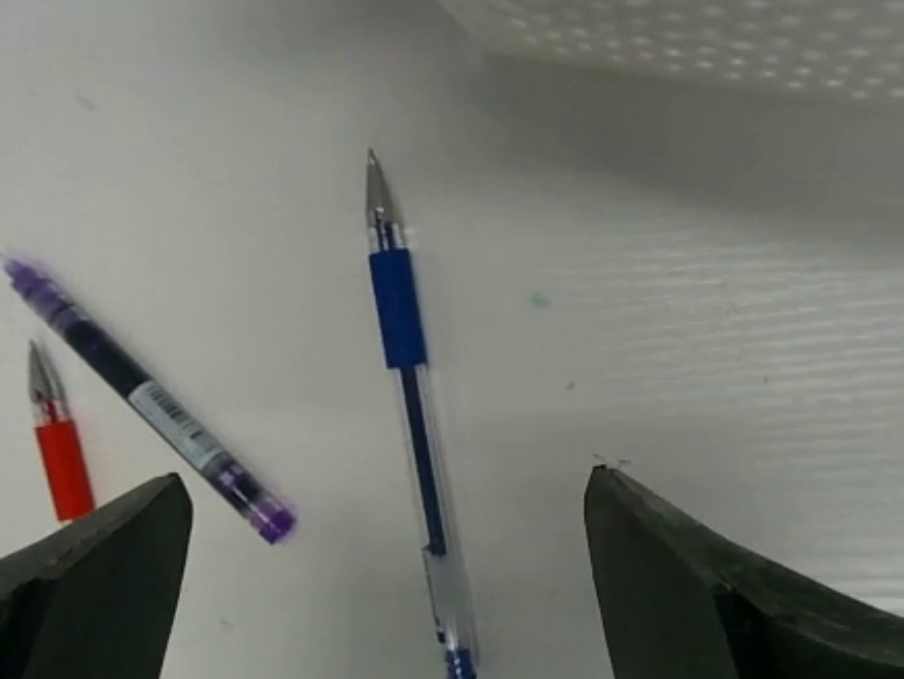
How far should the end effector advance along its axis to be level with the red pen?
About 64 mm
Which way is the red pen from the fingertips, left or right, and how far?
Left 102 mm
